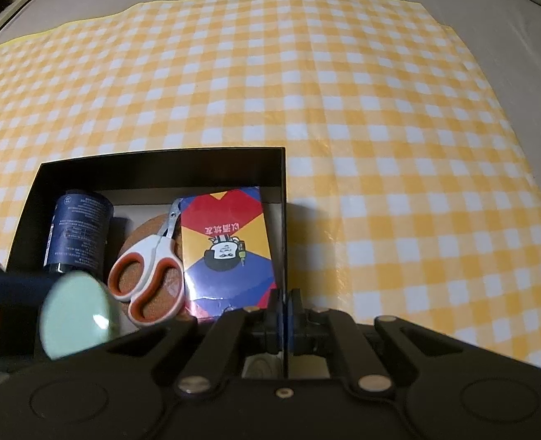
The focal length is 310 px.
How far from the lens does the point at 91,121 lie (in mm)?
302

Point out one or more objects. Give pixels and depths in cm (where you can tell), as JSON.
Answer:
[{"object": "cloth", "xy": [363, 98], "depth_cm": 29.0}, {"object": "round mint-green disc", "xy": [74, 313]}, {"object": "black open box", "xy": [156, 164], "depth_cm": 19.9}, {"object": "dark blue bottle", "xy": [78, 230], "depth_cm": 19.0}]

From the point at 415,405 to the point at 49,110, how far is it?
0.466m

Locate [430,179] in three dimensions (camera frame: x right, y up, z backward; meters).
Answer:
(0.144, 0.036, -0.248)

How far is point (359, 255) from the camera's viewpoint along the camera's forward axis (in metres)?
0.221

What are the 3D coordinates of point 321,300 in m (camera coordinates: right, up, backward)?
(0.035, -0.057, -0.209)

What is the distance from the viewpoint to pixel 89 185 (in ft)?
0.719

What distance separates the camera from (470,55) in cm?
34.2

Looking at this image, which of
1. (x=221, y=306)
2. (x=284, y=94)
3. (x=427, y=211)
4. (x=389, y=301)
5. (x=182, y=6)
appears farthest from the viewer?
(x=182, y=6)

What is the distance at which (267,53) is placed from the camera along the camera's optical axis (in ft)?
1.071

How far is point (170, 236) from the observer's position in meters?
0.217

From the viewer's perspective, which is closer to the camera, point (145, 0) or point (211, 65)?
point (211, 65)

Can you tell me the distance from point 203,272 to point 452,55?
43.1 centimetres

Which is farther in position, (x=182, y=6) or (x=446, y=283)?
(x=182, y=6)

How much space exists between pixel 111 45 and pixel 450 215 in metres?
0.497

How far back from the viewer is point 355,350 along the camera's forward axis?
0.067 meters

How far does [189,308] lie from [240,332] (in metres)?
0.110

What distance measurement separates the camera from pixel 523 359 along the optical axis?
173 mm
